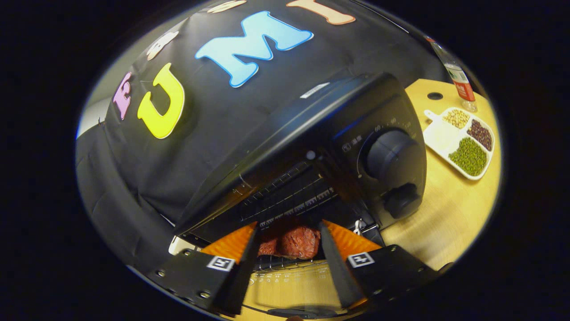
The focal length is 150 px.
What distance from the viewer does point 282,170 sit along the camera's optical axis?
0.261 ft

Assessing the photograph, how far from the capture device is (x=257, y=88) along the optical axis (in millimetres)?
361

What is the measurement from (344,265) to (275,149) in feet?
0.292

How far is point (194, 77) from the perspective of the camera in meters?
0.333

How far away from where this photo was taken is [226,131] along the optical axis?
431mm

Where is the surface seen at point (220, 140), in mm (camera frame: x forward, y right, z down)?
(447, -228, -88)

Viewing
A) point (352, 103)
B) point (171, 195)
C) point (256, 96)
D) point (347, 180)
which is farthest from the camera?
point (171, 195)

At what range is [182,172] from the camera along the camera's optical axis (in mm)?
530

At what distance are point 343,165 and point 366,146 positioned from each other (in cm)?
1.9

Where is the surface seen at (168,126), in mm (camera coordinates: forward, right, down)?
(404, -473, -165)

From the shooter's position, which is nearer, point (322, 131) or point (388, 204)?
point (322, 131)

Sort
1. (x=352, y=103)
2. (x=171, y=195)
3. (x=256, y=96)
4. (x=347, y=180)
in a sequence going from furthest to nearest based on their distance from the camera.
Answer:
(x=171, y=195)
(x=256, y=96)
(x=347, y=180)
(x=352, y=103)

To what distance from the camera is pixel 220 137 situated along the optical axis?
44.2 cm

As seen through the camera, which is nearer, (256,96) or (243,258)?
(243,258)

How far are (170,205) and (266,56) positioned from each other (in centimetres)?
88.2

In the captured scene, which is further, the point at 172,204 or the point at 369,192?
the point at 172,204

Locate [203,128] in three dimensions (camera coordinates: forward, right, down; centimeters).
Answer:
(42.6, -29.1, -13.8)

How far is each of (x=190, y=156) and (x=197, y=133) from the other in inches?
4.77

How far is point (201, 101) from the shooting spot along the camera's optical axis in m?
0.379

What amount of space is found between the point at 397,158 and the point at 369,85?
0.151ft

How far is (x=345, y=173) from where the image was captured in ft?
0.280

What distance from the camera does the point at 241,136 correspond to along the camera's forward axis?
1.436 ft

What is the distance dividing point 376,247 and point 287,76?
0.447m
